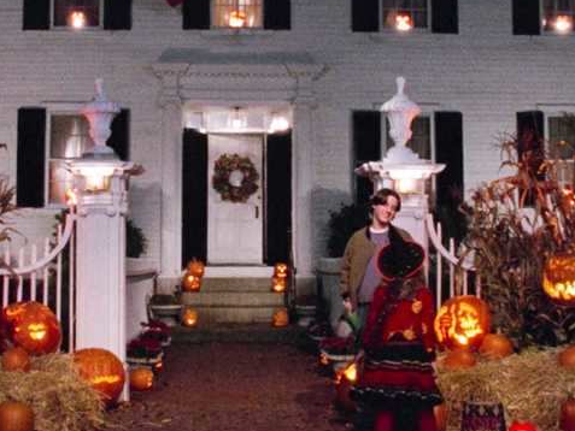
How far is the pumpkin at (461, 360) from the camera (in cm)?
742.6
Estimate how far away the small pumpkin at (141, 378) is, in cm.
872.7
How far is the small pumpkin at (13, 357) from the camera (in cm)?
701.6
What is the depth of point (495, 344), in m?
7.574
